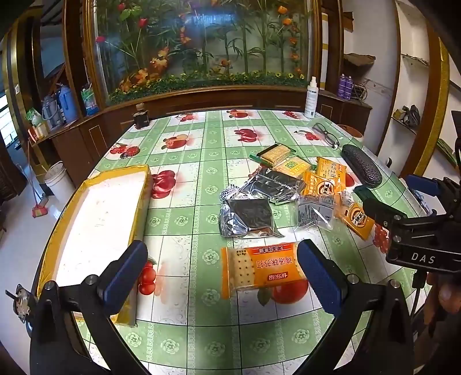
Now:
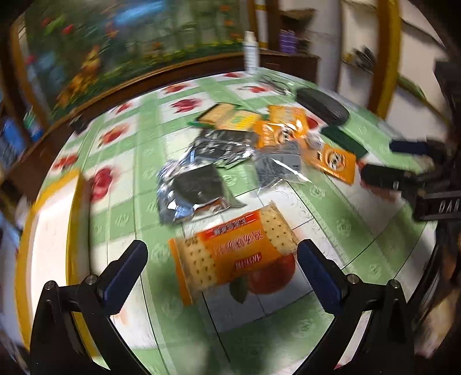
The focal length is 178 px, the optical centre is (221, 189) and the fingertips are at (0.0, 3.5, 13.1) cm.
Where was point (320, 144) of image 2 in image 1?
[350, 203]
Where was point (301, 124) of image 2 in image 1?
[340, 181]
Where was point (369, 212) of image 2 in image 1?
[373, 265]
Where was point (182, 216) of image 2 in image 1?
[238, 233]
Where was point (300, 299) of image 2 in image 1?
[304, 314]
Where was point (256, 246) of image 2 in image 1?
[286, 267]
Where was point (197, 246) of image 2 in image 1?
[244, 257]
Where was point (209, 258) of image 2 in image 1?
[251, 267]
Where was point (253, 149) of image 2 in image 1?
[299, 195]
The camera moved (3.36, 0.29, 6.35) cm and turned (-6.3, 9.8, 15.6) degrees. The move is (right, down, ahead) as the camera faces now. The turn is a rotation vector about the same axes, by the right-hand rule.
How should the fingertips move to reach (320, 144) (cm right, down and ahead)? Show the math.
In image 1: (350, 203)
Lens distortion: too large to triangulate
Estimated depth ≈ 22.3 cm
Right of the camera ≈ 14.3 cm
Down from the camera ≈ -6.4 cm
Offset = (right, down, depth) − fingertips = (14.3, -6.4, 22.3) − (0.0, 3.5, 13.1) = (14.3, -9.9, 9.2) cm
Would the fingertips close on that exact spot? no
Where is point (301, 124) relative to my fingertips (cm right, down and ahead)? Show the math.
In image 1: (340, 181)
Lens distortion: too large to triangulate
Estimated depth ≈ 27.2 cm
Right of the camera ≈ 13.8 cm
Down from the camera ≈ -11.2 cm
Offset = (right, down, depth) − fingertips = (13.8, -11.2, 27.2) − (0.0, 3.5, 13.1) = (13.8, -14.7, 14.1) cm
Would the fingertips close on that exact spot? no
